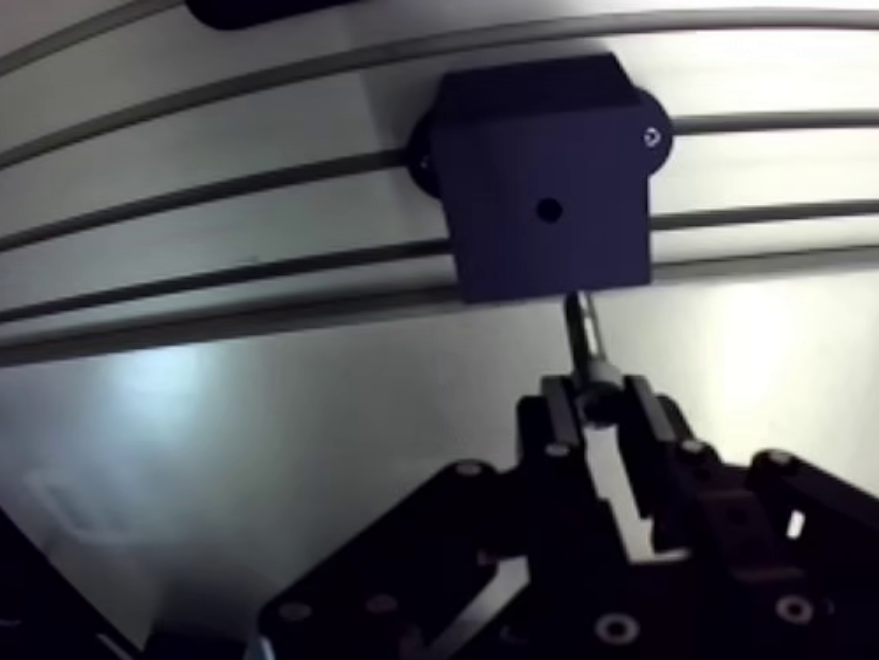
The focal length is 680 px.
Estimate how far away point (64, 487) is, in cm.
45.7
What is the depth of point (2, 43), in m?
0.254
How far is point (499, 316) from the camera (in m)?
0.346
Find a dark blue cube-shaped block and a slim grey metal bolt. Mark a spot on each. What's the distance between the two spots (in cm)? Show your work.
Dark blue cube-shaped block: at (525, 157), depth ≈ 22.6 cm
Slim grey metal bolt: at (581, 339), depth ≈ 18.7 cm
Offset across the image ≈ 6.4 cm
Depth offset = 22.6 - 18.7 = 3.9 cm
Distance = √(offset across the image² + depth offset²) = √(6.4² + 3.9²) = 7.5 cm
